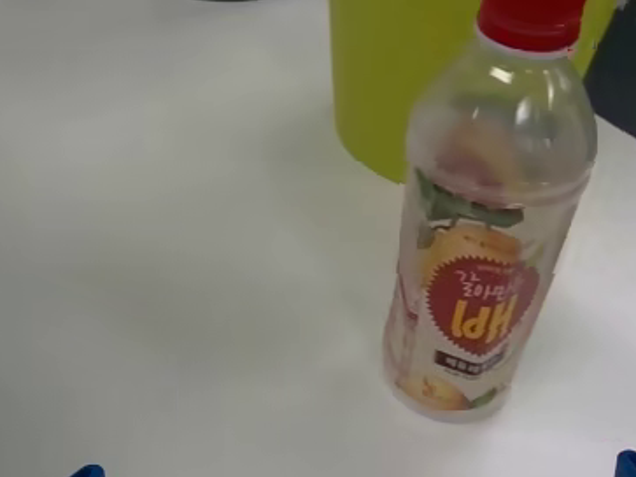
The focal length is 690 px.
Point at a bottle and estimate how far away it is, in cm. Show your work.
Position in the image: (498, 165)
Endpoints: (407, 147), (575, 208)
Apparent size = √((575 - 407)² + (208 - 147)²) = 179 px
Real size ≈ 6.3 cm
Depth = focal length · real size / apparent size = 690 · 6.3 / 179 = 24.3 cm
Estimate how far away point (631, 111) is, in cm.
195.3
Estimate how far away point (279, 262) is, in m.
0.41
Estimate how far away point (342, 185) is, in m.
0.46
